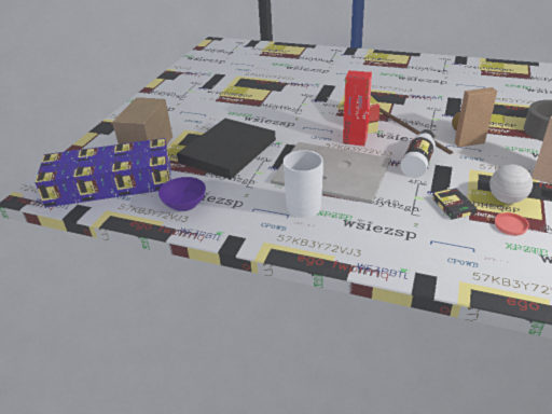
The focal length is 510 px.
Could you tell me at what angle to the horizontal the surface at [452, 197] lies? 0 degrees
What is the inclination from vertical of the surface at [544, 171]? 0 degrees
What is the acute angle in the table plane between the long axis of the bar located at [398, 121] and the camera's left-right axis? 61 degrees
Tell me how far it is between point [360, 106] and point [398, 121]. 6 inches
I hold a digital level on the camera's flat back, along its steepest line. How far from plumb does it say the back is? 38 degrees
